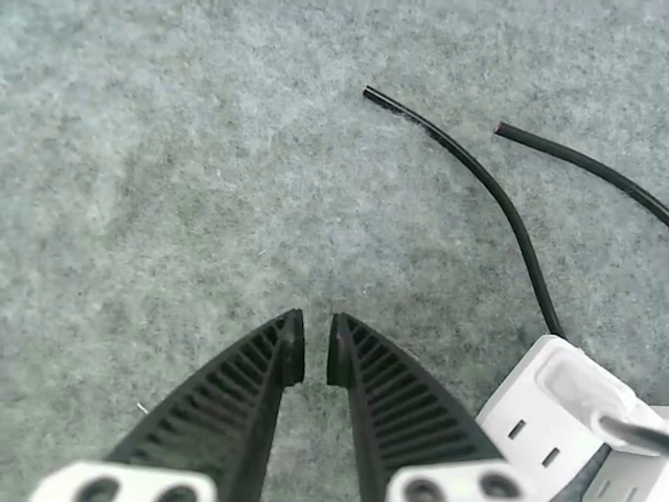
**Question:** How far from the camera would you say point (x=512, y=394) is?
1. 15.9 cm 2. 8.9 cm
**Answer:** 1

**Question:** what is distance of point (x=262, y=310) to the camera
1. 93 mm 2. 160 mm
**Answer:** 2

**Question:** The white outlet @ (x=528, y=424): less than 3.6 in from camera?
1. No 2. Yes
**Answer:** 1

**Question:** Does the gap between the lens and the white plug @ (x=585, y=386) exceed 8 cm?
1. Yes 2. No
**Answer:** 1

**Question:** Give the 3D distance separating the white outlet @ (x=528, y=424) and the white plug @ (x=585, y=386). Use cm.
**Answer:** 2.2 cm

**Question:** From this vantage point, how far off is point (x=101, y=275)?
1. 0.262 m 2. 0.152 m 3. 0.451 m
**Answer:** 2

